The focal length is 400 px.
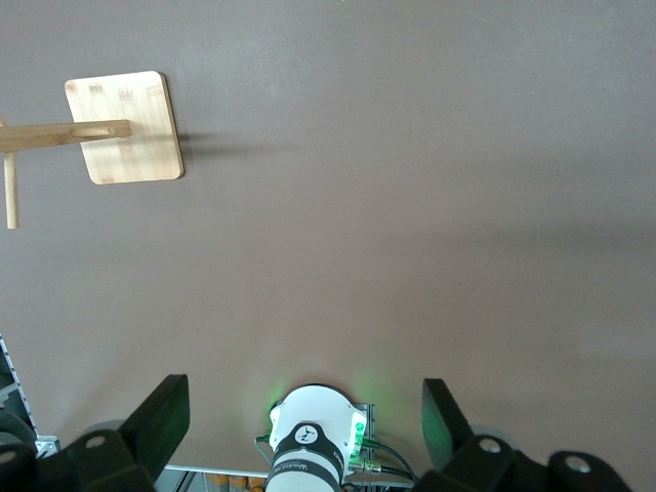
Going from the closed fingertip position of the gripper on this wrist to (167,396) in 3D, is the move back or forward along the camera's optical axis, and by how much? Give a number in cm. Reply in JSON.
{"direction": "back", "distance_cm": 3.2}

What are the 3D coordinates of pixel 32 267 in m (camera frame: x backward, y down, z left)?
(-0.740, 0.031, 0.562)

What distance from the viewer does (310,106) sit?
1.917 ft

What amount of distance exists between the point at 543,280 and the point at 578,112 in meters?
0.26

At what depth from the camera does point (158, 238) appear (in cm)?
68.8

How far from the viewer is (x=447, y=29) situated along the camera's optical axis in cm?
53.0

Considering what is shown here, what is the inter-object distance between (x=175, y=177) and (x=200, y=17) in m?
0.24

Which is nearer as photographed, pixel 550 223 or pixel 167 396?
pixel 167 396

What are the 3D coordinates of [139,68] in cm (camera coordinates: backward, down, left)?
(-59.3, -27.4, 28.8)

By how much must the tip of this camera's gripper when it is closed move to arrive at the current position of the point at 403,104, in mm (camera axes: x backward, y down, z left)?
(-404, -272, -114)

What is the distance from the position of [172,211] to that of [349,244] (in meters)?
0.30

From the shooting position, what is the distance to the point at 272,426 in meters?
0.80

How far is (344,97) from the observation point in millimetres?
575

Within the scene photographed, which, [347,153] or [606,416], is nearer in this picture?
[347,153]

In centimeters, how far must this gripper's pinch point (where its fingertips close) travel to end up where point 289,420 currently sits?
60.7

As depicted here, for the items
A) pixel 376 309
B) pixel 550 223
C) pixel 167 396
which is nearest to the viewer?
pixel 167 396

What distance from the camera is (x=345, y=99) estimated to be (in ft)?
1.89

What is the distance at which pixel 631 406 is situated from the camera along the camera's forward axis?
0.70 metres

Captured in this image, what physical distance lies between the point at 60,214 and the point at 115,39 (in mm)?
315

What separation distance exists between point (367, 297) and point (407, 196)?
0.611ft

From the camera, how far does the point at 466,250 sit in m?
0.63

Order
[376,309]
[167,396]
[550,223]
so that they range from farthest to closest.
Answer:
[376,309] > [550,223] > [167,396]

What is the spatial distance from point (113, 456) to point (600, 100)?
663 mm

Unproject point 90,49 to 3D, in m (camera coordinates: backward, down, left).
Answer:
(-0.591, -0.302, 0.361)

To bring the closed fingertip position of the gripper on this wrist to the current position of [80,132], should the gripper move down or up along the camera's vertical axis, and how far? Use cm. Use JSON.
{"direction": "up", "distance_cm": 21.0}

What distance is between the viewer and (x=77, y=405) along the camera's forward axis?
85.0cm
